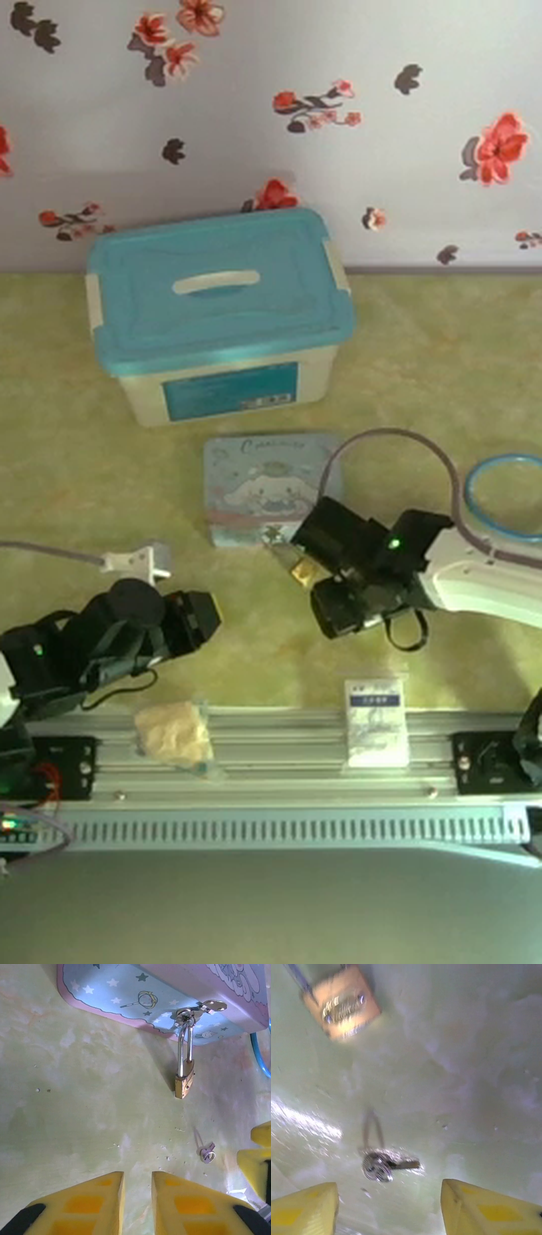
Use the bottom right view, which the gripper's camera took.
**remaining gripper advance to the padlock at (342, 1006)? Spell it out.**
four centimetres

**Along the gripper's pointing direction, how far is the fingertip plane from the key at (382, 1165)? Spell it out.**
four centimetres

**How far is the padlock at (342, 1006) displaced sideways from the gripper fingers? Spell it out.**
two centimetres left

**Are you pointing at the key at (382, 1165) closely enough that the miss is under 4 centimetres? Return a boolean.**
true

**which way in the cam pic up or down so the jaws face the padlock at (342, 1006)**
up

